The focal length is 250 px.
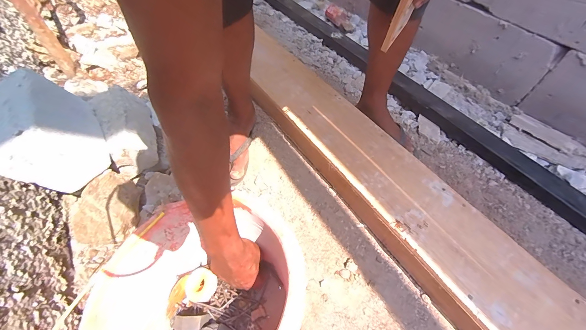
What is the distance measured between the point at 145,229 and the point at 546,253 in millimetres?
779

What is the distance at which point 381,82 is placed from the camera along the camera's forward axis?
0.622 meters

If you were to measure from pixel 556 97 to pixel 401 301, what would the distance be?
2.334 ft

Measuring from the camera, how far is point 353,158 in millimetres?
575

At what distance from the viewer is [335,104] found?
0.692 meters

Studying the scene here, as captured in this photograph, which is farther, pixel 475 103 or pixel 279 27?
pixel 279 27

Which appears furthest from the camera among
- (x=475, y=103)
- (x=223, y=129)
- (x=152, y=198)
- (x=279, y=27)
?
(x=279, y=27)

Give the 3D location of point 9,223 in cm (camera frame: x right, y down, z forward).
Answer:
(-42.9, 8.8, 38.2)

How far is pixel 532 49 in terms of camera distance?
693 mm

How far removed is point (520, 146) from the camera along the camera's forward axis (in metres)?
0.719

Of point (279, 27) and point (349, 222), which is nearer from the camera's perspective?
point (349, 222)

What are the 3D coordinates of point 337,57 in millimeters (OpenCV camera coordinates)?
(173, -416, 982)

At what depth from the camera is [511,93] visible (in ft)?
2.523

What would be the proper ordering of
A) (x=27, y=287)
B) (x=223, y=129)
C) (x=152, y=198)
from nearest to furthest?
(x=223, y=129) → (x=27, y=287) → (x=152, y=198)

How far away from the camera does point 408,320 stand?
45.5cm

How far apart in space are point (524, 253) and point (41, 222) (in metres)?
0.876

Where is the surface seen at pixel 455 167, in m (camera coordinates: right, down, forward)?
(0.434, 0.007, 0.677)

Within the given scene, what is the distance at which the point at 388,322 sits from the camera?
1.480ft

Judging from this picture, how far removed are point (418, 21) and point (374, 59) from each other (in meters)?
0.109

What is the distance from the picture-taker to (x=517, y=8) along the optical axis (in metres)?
0.684

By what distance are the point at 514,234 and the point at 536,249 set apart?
4.6cm

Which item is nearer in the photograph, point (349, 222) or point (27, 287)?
point (27, 287)

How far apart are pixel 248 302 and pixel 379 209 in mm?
307
